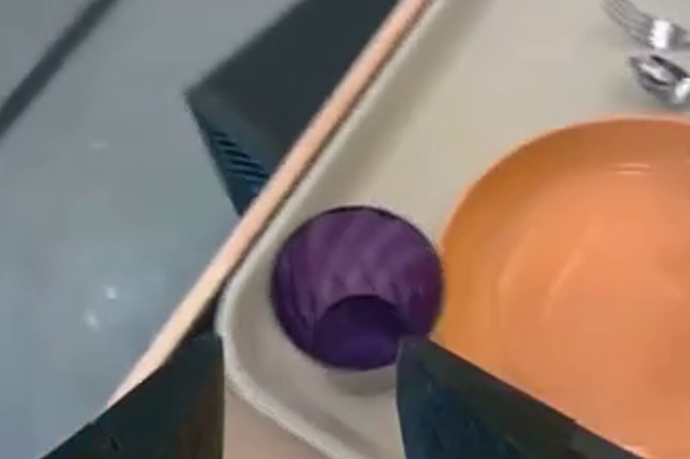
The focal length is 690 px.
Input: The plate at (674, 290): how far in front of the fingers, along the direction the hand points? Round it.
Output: Approx. 32 cm
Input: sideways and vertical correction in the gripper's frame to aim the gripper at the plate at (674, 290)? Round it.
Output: 27 cm to the right, 13 cm down
